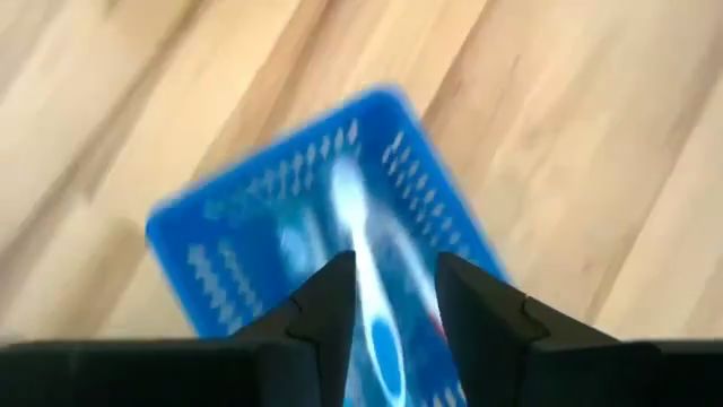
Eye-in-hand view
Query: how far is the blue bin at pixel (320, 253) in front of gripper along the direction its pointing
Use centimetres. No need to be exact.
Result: 6 cm
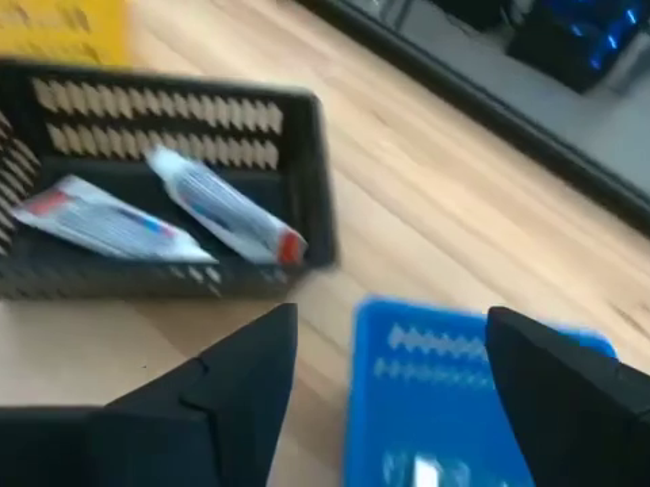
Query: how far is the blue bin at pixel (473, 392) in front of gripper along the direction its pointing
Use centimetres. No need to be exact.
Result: 8 cm
